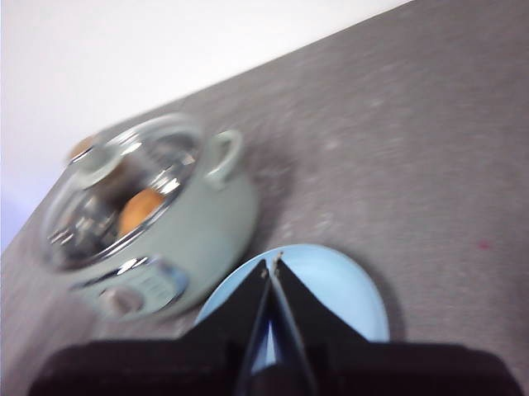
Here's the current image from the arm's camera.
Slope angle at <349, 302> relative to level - 7°
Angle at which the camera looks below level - 38°
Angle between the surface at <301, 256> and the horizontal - 47°
